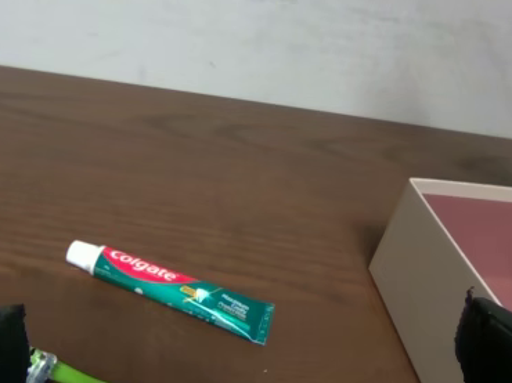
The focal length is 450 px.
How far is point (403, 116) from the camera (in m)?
0.647
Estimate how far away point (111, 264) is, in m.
0.304
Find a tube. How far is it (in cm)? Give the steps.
Pixel: (238, 314)
Edge pixels: (67, 255), (268, 324)
Apparent size = sqrt((268 - 67)^2 + (324 - 255)^2) = 213 px
Actual size ≈ 14.5 cm
Distance from the camera = focal length * actual size / apparent size = 450 * 14.5 / 213 = 30.6 cm
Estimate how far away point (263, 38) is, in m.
0.572
